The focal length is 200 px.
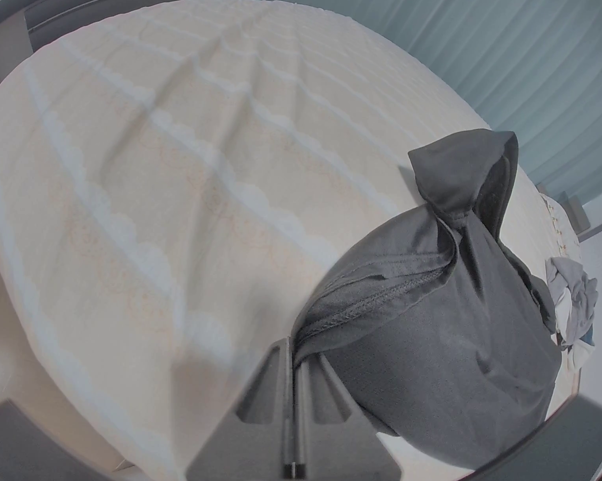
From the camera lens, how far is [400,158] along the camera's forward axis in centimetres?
20.0

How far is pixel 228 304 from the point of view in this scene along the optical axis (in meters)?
0.097

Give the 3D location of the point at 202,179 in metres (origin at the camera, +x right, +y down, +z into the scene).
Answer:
(-0.062, -0.038, 0.117)

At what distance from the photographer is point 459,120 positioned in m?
0.428

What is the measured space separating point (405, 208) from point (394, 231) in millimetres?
44

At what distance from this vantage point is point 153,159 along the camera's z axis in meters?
0.111

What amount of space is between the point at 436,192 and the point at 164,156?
0.219 m

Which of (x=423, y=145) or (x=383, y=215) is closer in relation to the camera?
(x=383, y=215)

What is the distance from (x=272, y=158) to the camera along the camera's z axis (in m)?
0.141

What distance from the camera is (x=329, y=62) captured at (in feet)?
0.847

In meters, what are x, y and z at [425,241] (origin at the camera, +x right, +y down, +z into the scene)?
(0.098, 0.001, 0.147)

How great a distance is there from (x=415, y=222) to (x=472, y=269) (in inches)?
3.08

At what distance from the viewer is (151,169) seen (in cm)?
10.8

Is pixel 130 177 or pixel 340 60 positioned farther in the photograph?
pixel 340 60

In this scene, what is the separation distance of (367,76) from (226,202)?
1.138 ft

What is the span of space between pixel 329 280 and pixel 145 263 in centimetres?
10.0

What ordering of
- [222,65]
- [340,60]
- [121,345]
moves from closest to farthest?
[121,345] < [222,65] < [340,60]

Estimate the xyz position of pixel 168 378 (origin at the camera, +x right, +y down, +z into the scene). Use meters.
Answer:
(-0.062, 0.066, 0.074)

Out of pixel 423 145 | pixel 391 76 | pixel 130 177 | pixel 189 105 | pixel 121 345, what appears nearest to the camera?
pixel 121 345

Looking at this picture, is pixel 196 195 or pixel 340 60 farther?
pixel 340 60

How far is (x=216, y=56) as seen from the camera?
0.173 meters

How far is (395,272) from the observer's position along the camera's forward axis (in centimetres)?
12.4

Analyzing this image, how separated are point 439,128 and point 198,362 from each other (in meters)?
0.457
